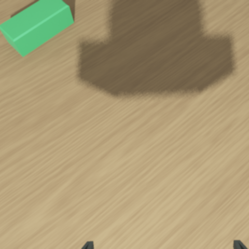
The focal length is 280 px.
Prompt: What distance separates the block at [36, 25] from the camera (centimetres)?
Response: The depth is 32.2 cm.

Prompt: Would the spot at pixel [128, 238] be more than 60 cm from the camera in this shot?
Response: nope

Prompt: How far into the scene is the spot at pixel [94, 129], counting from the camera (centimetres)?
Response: I'd say 30.3 cm.

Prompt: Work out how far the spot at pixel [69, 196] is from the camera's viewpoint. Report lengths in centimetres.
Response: Looks like 27.8 cm.

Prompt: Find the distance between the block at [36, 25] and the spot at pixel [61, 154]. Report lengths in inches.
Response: Looks like 5.7 in.

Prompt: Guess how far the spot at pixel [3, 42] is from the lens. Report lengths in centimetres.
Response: It's roughly 35.1 cm from the lens.

